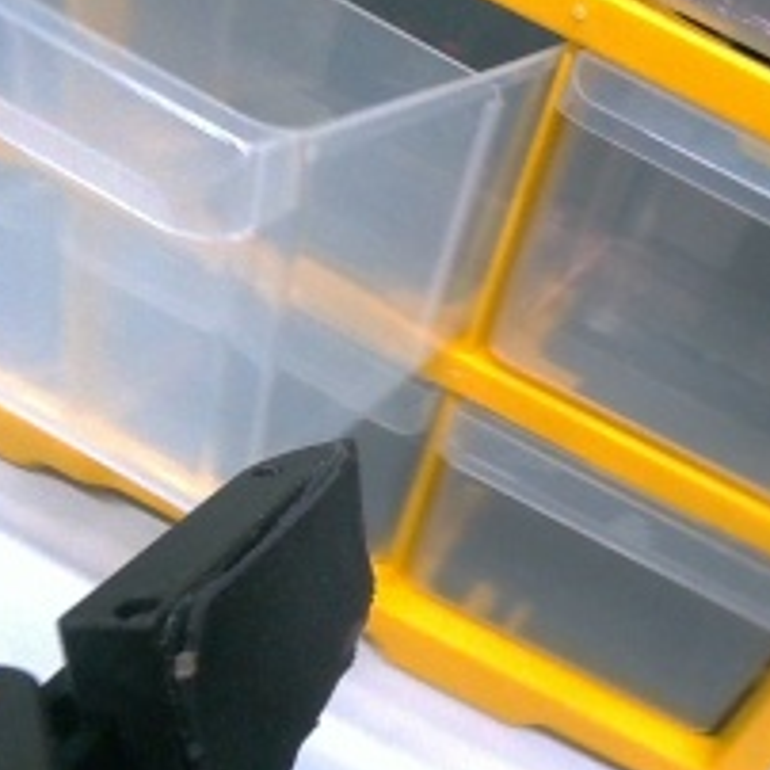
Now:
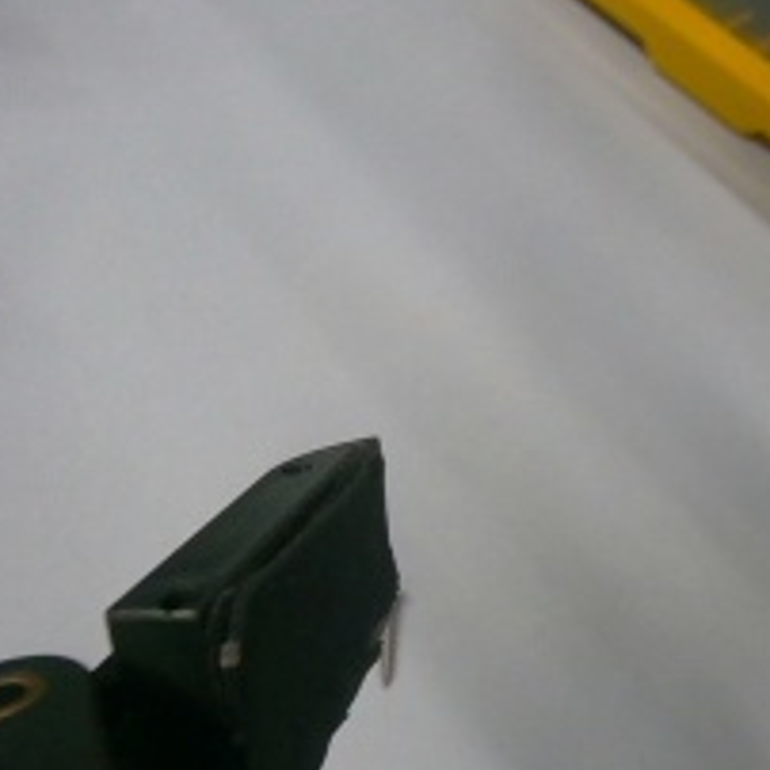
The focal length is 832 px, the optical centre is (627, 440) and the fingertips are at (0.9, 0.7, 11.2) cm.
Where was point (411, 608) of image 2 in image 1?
out of view
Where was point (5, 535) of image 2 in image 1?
out of view
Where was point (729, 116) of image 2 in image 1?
[1, 448]
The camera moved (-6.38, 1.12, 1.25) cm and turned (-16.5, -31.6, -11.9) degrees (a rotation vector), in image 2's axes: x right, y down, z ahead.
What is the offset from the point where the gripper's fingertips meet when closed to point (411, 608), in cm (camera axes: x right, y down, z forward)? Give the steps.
Same point in image 1: out of view, so can't triangulate
Depth by eye ~ 22.5 cm
Right of the camera = (x - centre x) * depth / focal length = (411 - 627) * 22.5 / 832 = -5.8 cm
Down from the camera = (y - centre y) * depth / focal length = (608 - 440) * 22.5 / 832 = 4.5 cm
Offset = (right, down, depth) - fingertips = (-5.8, 4.5, 22.5) - (0.9, 0.7, 11.2) = (-6.7, 3.8, 11.3) cm
Would the fingertips close on that exact spot? no
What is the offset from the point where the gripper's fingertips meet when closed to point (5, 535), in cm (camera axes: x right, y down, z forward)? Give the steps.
Same point in image 1: out of view, so can't triangulate
Depth by eye ~ 22.3 cm
Right of the camera ~ -16.9 cm
Down from the camera ~ 2.6 cm
Offset = (right, down, depth) - fingertips = (-16.9, 2.6, 22.3) - (0.9, 0.7, 11.2) = (-17.8, 1.9, 11.1) cm
Would the fingertips close on that exact spot? no
